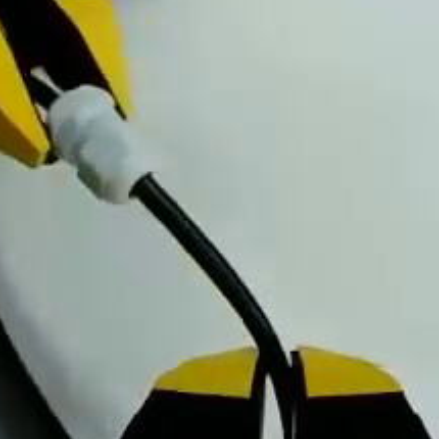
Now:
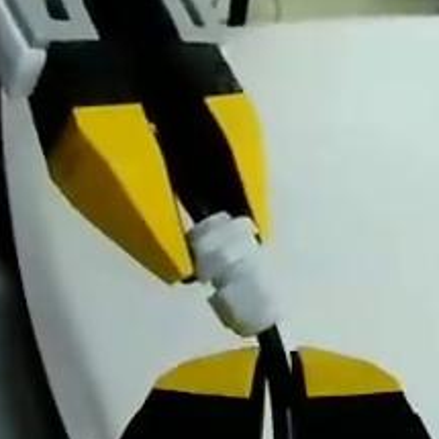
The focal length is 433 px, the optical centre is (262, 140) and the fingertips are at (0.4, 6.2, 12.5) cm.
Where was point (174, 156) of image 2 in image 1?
[21, 46]
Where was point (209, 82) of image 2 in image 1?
out of view
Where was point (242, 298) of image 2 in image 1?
[98, 152]
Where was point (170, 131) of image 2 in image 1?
[18, 28]
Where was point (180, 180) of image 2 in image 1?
[30, 66]
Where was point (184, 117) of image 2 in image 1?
[34, 16]
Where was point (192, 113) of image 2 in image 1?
[42, 11]
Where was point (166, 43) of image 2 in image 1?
out of view
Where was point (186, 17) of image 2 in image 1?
out of view
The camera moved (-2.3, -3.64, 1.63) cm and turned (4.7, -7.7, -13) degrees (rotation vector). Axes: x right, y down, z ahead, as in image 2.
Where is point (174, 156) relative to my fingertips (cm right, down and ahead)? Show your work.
Match in image 1: (21, 46)
Lens distortion: too large to triangulate
Depth ≈ 13.4 cm
Right of the camera = (x − centre x) × depth / focal length = (174 − 262) × 13.4 / 433 = -2.7 cm
Down from the camera = (y − centre y) × depth / focal length = (156 − 140) × 13.4 / 433 = 0.5 cm
From the fingertips = (right, down, depth) − fingertips = (-2.7, 0.5, 13.4) − (0.4, 6.2, 12.5) = (-3.1, -5.7, 0.9) cm
Between the fingers? no
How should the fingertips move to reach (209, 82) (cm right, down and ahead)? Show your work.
Match in image 1: out of view, so can't triangulate
Depth ≈ 13.6 cm
Right of the camera = (x − centre x) × depth / focal length = (209 − 262) × 13.6 / 433 = -1.7 cm
Down from the camera = (y − centre y) × depth / focal length = (82 − 140) × 13.6 / 433 = -1.8 cm
From the fingertips = (right, down, depth) − fingertips = (-1.7, -1.8, 13.6) − (0.4, 6.2, 12.5) = (-2.1, -8.0, 1.1) cm
Between the fingers? no
